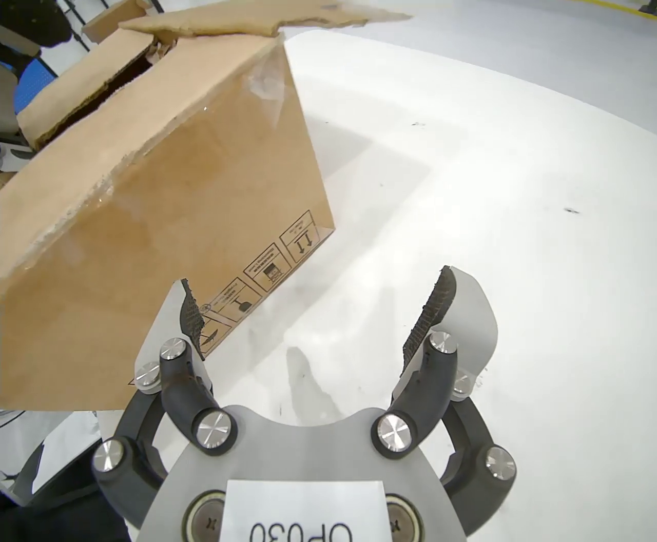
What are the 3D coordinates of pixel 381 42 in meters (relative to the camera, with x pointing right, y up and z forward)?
(0.486, 1.503, 1.517)

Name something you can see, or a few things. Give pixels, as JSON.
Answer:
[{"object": "white tabletop", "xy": [462, 154]}]

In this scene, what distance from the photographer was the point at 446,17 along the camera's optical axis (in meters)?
1.473

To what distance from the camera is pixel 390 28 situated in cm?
159.1

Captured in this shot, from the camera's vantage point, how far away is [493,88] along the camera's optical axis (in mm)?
1071

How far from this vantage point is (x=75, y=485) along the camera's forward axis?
543mm

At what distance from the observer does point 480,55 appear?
122.2 centimetres

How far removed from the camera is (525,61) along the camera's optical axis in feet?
3.638

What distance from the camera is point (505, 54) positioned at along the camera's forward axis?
116.9 centimetres

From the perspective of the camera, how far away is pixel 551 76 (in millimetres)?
1024
